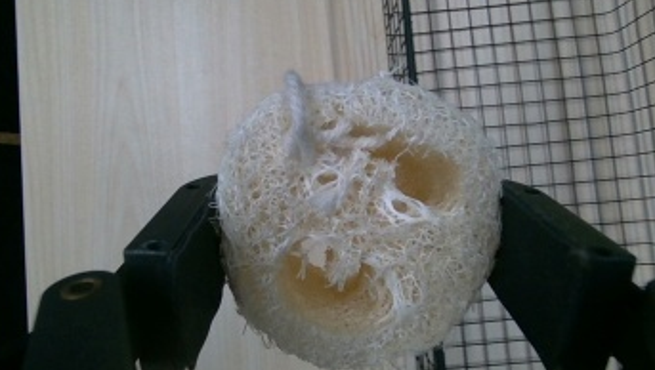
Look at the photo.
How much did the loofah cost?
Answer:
The photo doesn't show a price, so I can't tell how much it cost.
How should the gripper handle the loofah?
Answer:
It should squeeze gently around the sides, since the loofah's fibrous body could be crushed or deformed by too much force.
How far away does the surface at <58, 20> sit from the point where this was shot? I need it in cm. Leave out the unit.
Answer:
26.7
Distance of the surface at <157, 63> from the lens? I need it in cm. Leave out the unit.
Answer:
26.5
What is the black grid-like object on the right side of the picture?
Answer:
It is something made of black wire mesh, like a wire basket.
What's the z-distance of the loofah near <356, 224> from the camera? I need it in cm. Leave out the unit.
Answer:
7.2
